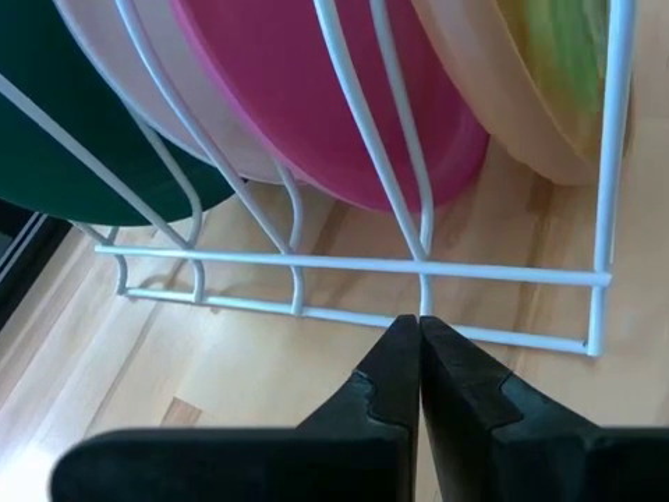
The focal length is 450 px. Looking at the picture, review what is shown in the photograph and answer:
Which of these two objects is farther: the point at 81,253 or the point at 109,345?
the point at 81,253

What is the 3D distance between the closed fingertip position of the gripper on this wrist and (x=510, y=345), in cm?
10.1

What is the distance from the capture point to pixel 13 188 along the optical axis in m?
0.211

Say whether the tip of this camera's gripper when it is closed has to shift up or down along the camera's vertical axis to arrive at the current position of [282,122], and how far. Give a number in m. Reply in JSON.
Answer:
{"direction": "up", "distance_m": 0.061}

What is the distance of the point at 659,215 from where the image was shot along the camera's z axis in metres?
0.186

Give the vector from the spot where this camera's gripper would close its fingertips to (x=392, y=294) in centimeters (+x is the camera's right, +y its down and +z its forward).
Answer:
(0.9, 0.2, 11.9)

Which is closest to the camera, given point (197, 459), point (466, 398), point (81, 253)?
point (197, 459)

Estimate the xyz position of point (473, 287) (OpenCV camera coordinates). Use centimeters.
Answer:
(6.6, 1.8, 21.0)

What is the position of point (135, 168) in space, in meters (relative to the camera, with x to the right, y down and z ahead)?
(-0.092, -0.039, 0.220)

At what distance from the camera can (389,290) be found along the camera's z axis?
0.229m

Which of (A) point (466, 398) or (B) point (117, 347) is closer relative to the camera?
(A) point (466, 398)

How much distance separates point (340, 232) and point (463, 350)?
18.4 centimetres

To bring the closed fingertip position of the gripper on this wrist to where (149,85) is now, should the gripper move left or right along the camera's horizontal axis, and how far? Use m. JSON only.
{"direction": "left", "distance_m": 0.083}

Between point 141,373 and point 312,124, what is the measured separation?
19.7cm

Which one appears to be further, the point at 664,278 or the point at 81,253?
the point at 81,253

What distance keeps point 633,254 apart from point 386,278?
114 millimetres

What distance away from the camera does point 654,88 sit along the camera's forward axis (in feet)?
0.707

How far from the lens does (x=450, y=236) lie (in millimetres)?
229

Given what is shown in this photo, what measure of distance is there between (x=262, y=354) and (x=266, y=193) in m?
0.112

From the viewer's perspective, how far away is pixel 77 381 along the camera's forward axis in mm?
294

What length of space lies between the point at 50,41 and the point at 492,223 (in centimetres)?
20.4

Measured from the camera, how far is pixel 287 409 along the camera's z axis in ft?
0.728

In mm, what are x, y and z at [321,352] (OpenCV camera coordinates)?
(-6, 51, 229)

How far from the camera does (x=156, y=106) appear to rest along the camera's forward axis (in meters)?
0.165

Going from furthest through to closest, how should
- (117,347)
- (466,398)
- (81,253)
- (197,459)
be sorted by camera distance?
1. (81,253)
2. (117,347)
3. (466,398)
4. (197,459)

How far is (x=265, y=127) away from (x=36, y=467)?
257mm

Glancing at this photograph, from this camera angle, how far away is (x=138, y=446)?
3.5 cm
